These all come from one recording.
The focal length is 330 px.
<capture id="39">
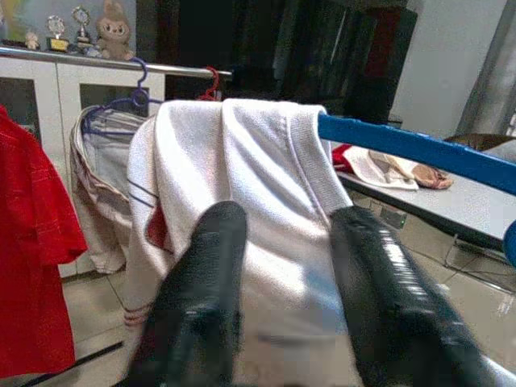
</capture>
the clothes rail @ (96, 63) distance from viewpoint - 69.6 cm.
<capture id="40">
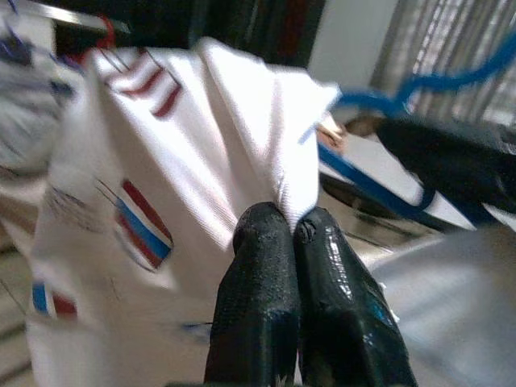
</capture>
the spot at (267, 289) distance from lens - 6.0 cm.
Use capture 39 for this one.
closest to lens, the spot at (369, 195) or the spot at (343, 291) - The spot at (343, 291).
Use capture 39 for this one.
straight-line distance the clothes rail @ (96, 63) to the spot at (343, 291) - 78.3 cm.
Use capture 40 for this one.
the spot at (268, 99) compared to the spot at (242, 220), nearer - The spot at (242, 220).
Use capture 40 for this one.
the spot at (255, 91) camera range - 12.3 cm.
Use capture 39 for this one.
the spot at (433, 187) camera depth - 79.8 cm.
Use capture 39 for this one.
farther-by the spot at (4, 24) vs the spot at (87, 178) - 30.7 cm.
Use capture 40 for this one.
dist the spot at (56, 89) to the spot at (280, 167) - 78.9 cm.
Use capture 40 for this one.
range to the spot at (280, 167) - 9.2 cm.
